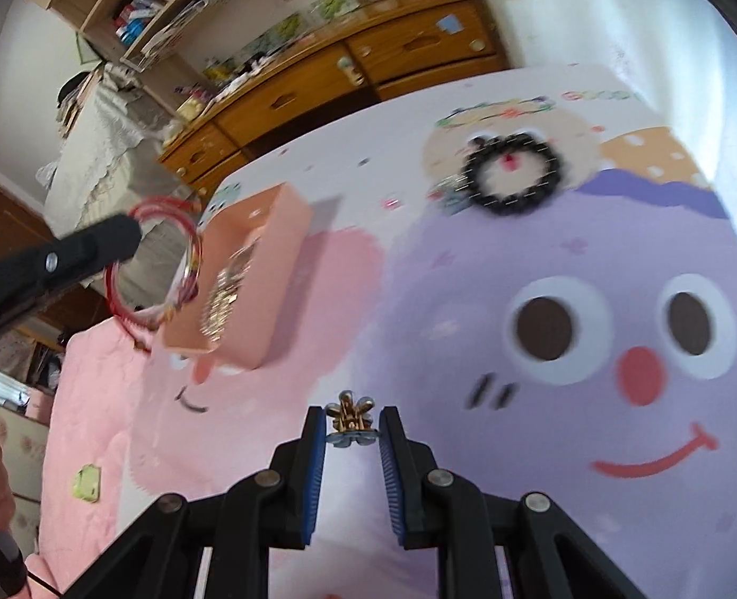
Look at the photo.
| the spot at pixel (390,140) depth from viewpoint | 33.4 centimetres. |
| direct distance the spot at pixel (390,140)–the spot at pixel (441,408) | 29.0 centimetres. |
| the spot at pixel (142,276) or the spot at pixel (279,552) farther away | The spot at pixel (142,276). |
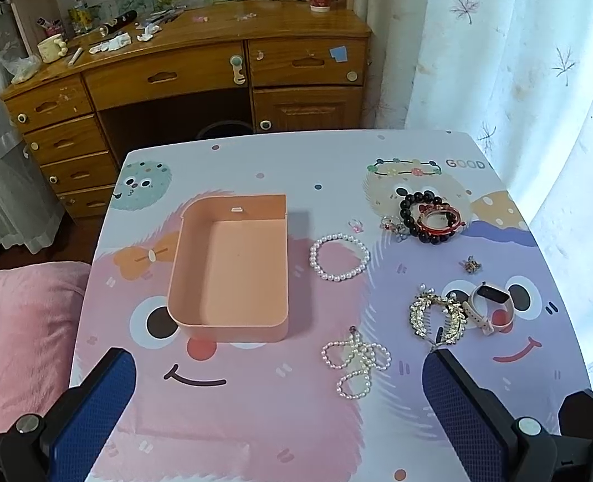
| the spot at pixel (487,224) depth from viewpoint | 46.0 centimetres. |
| direct distance the spot at pixel (449,172)–the spot at pixel (487,224) | 11.7 centimetres. |
| the spot at pixel (134,417) or the spot at pixel (468,300) farther away | The spot at pixel (468,300). |
